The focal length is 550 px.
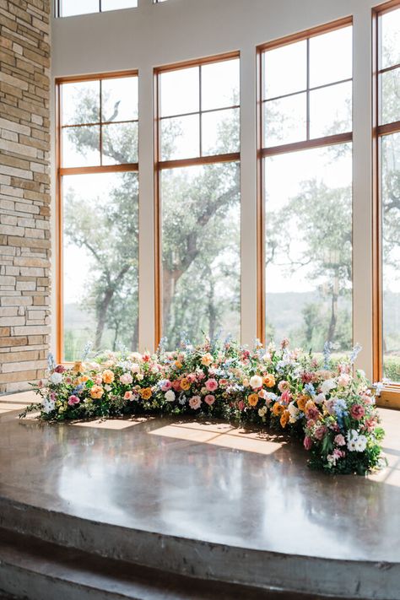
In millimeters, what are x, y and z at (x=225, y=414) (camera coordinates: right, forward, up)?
(235, 5070, -1049)

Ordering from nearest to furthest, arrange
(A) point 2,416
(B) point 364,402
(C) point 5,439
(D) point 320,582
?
(D) point 320,582, (B) point 364,402, (C) point 5,439, (A) point 2,416

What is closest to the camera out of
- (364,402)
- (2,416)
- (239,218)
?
(364,402)

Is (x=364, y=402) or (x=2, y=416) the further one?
(x=2, y=416)

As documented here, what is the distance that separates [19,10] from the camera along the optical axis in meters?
6.86

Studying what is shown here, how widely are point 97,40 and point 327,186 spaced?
3.70 m

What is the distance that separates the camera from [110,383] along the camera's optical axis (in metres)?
5.27

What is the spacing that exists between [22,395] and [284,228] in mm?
3616

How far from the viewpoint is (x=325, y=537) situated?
2.49 meters

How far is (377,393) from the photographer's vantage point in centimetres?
366

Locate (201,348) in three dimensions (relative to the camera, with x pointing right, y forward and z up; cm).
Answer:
(1, 539, -48)

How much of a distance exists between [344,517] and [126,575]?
3.53 feet

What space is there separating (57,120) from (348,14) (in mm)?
3933

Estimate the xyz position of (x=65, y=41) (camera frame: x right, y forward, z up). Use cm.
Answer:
(-181, 744, 346)

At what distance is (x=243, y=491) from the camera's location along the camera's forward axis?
3.12 m

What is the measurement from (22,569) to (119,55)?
21.1ft

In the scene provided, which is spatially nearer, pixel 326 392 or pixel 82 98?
pixel 326 392

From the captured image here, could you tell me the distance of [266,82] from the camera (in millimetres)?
6594

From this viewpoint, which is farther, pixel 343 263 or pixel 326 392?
pixel 343 263

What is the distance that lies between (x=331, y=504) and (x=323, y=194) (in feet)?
13.3

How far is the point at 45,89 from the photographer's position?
720 centimetres

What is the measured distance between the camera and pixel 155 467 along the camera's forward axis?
3592mm

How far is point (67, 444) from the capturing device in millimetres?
4176
